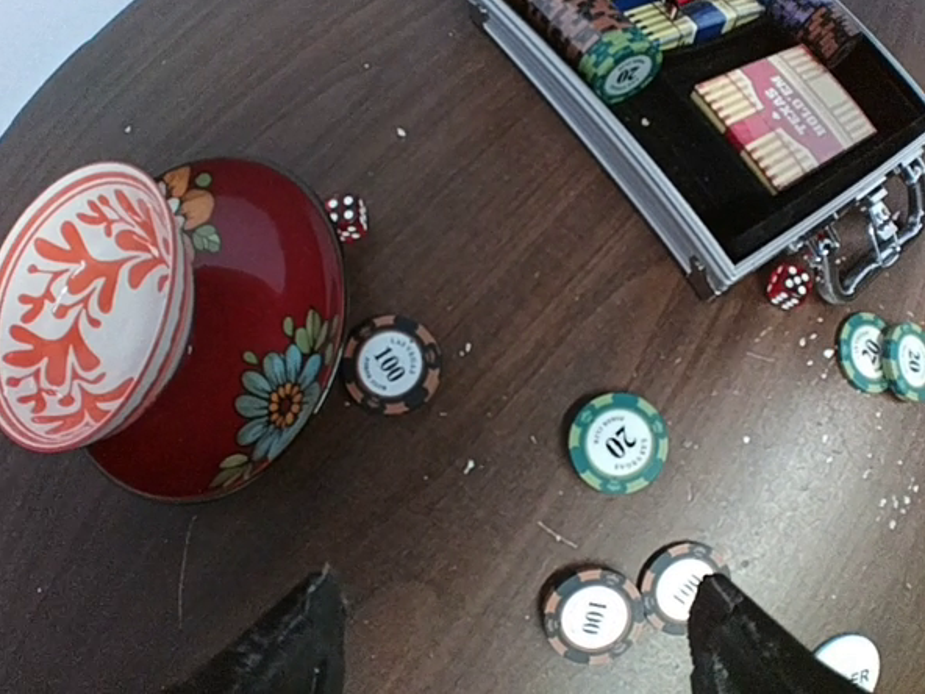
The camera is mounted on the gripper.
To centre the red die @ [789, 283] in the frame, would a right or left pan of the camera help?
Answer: right
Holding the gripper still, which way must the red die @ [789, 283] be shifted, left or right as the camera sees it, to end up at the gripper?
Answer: left
